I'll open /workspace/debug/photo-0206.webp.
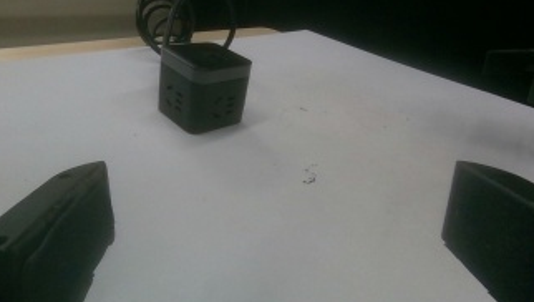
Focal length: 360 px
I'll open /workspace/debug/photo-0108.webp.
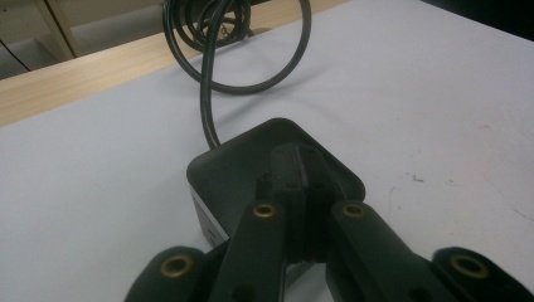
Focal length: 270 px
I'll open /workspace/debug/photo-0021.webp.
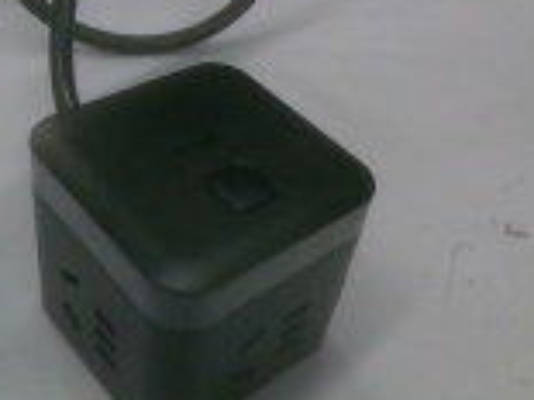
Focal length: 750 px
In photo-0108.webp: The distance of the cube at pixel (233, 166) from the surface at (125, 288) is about 8.6 centimeters.
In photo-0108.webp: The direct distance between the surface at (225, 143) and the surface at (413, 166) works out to 14.7 centimeters.
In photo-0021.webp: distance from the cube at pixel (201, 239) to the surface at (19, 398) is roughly 6.9 centimeters
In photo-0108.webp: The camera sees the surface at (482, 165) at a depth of 20.6 centimeters.
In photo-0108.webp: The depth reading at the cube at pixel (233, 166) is 11.6 centimeters.
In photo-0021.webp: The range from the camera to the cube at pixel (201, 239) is 14.4 centimeters.
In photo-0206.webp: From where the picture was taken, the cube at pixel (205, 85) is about 27.4 centimeters away.
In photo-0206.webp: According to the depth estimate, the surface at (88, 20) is 149.5 centimeters from the camera.
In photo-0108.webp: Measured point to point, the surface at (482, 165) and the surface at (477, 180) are 1.9 centimeters apart.
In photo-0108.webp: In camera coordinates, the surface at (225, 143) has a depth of 12.5 centimeters.
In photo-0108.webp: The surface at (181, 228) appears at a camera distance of 15.7 centimeters.
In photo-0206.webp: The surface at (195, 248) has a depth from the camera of 19.4 centimeters.
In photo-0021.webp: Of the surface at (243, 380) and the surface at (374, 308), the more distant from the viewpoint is the surface at (374, 308).
